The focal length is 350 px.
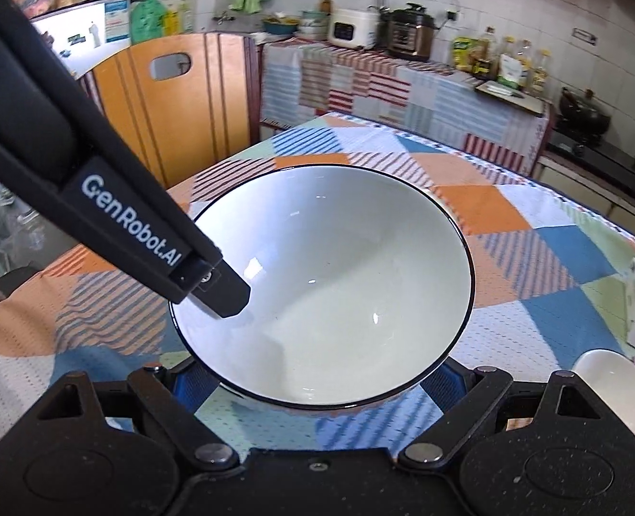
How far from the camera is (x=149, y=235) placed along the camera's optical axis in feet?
0.215

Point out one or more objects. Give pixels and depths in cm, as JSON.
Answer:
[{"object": "wooden chair", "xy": [179, 96], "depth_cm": 63.3}, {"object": "bowl", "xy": [332, 291], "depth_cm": 15.4}]

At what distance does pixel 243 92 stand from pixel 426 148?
1.366 ft

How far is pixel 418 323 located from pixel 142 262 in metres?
0.096

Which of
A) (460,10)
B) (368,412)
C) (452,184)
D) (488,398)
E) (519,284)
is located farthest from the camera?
(460,10)

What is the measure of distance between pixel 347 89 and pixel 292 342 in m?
1.525

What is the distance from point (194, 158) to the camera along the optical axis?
2.358ft

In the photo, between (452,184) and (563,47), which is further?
(563,47)

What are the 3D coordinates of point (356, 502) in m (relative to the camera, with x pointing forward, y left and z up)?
(0.045, -0.006, -0.038)

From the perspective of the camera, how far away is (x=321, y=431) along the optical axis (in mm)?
242

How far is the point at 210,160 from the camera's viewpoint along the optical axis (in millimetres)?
750

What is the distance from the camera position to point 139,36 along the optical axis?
1799 millimetres

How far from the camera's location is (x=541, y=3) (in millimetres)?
1042

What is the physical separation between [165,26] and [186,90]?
1.917 meters

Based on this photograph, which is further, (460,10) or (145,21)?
(145,21)

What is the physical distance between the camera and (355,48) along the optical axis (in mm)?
1476

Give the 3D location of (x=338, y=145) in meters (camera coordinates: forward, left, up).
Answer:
(0.618, -0.038, 0.202)

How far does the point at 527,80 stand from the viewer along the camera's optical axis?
4.165 ft
